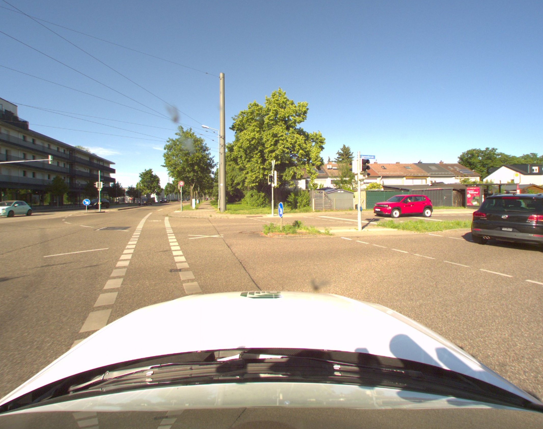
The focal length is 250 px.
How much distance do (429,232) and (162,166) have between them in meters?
36.4

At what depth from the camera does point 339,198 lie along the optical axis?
22.4 metres

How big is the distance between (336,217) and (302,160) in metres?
7.10

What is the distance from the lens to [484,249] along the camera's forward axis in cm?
760

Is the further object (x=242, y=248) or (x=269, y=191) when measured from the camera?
(x=269, y=191)

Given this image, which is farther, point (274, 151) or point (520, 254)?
point (274, 151)

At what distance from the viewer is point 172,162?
34777mm

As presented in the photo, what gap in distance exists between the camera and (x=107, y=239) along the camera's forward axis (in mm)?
8625

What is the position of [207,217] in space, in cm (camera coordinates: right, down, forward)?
(-484, 19, 1841)

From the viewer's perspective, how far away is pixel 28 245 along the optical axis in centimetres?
735

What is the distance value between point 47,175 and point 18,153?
8232 millimetres

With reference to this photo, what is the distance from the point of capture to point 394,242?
329 inches

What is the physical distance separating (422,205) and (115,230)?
1883 centimetres

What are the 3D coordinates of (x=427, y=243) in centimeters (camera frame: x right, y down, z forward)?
(498, 90, 834)

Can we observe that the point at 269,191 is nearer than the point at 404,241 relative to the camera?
No

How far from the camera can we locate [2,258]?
5.78 m

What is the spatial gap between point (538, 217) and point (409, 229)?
4483 millimetres

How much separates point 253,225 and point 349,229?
15.6 feet

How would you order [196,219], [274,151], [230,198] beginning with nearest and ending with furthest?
[196,219]
[274,151]
[230,198]

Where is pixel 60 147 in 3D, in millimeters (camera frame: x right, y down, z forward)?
(-43781, -13723, 47762)

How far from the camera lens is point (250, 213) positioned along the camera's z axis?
2054cm

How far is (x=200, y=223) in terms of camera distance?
13981mm

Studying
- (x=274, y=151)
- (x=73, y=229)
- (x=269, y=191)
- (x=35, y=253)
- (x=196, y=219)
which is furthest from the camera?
(x=269, y=191)
